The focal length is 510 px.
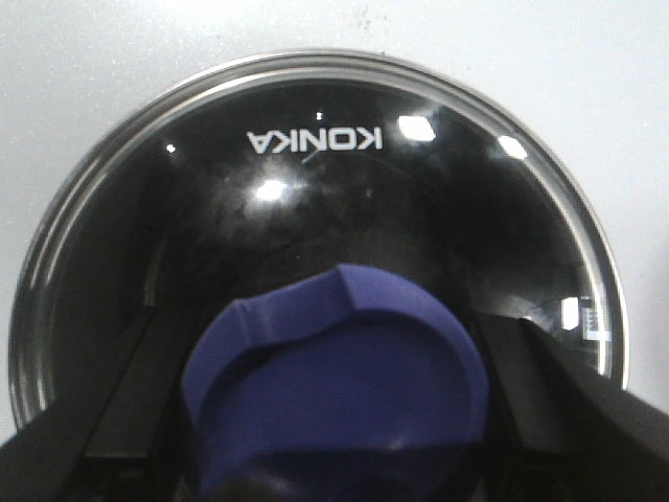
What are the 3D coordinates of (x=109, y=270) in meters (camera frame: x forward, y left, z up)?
(0.145, 0.063, -0.012)

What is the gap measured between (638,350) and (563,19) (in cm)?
16.0

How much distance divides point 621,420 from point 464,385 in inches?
0.89

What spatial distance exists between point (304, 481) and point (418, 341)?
1.12 inches

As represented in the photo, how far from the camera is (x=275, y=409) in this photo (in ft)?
0.271

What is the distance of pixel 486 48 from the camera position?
238 mm

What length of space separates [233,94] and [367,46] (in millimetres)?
114

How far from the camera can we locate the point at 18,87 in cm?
22.7

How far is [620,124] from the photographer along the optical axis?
0.243 meters

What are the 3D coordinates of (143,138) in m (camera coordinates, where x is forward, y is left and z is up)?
(0.143, 0.053, 0.025)

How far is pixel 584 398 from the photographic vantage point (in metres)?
0.078

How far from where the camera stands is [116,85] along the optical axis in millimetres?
229

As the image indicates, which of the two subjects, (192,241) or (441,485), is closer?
(441,485)

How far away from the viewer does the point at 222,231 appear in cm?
14.0

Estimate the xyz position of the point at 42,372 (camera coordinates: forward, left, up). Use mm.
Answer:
(142, 81, -40)

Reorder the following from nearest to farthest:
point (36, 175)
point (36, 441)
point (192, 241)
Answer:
point (36, 441) → point (192, 241) → point (36, 175)

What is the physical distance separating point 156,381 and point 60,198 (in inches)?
3.21

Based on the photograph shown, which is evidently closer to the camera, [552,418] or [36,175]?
[552,418]

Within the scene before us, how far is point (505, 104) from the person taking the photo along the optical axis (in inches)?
9.39

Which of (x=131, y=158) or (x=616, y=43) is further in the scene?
(x=616, y=43)

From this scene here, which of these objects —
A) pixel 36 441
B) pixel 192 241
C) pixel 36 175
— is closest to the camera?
pixel 36 441

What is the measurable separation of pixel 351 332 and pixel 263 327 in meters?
0.015

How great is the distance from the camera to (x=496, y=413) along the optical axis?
8.5 centimetres
